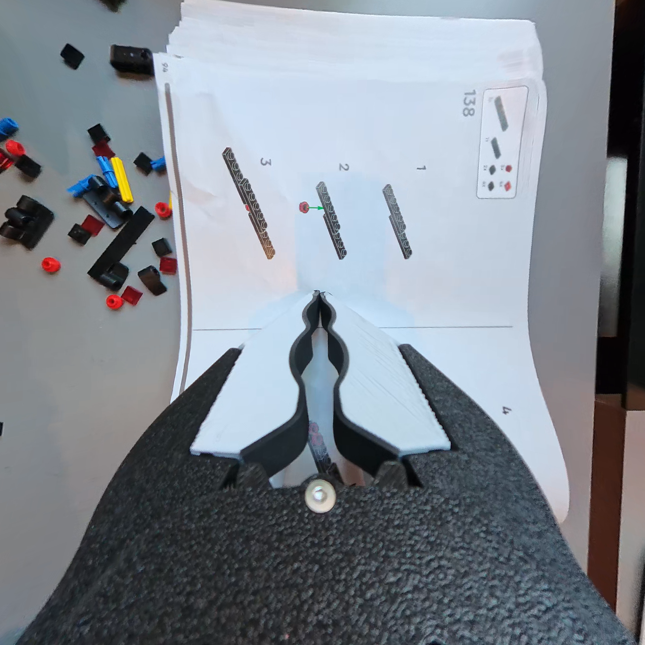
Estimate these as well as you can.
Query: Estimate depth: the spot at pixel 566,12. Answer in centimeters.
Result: 15.5 centimeters
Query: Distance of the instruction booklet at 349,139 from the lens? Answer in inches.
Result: 5.8 inches
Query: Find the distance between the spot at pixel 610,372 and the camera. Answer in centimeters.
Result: 16.8 centimeters
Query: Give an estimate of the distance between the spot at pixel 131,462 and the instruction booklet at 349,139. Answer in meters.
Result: 0.167 meters
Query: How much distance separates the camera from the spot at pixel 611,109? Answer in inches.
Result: 6.3 inches
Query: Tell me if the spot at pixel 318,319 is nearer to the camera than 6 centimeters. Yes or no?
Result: No
